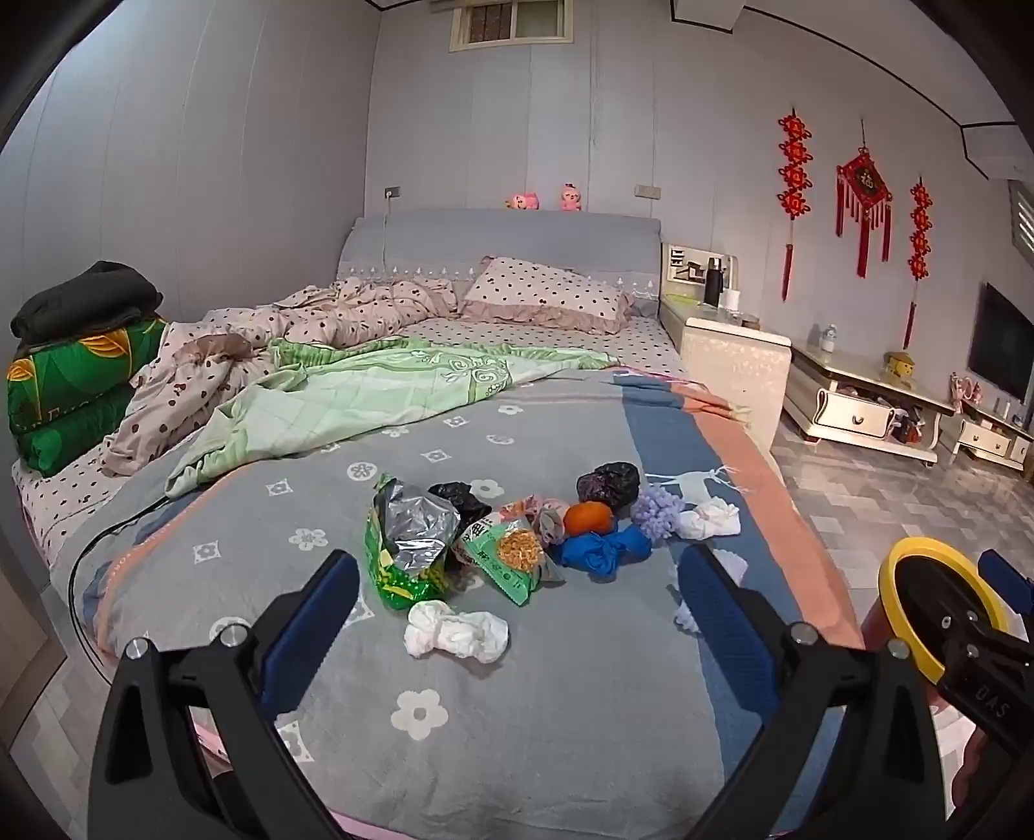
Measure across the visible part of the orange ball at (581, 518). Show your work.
True size ≈ 5.7 cm
Edge pixels: (562, 521), (613, 515)
Size in pixels = √((613 - 562)² + (521 - 515)²) = 51 px
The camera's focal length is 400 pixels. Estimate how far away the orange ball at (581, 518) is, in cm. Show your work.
Distance from the camera = focal length × true size / size in pixels = 400 × 5.7 / 51 = 44.7 cm
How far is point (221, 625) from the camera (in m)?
0.25
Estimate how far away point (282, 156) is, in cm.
147.1
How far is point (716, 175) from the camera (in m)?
1.81
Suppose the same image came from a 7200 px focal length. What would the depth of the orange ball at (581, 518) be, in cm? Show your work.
Distance from the camera = focal length × true size / size in pixels = 7200 × 5.7 / 51 = 804.7 cm
